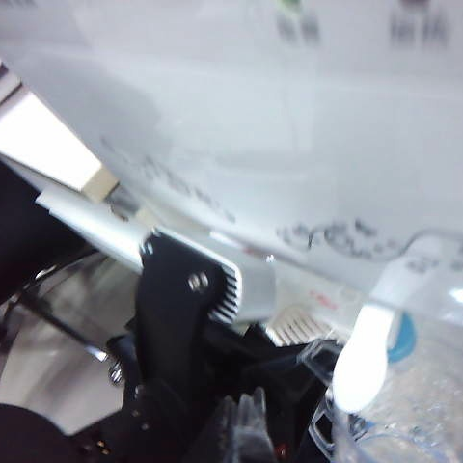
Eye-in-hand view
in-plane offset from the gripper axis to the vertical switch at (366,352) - 4 cm right, 5 cm down.
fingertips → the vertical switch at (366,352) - 9 cm.
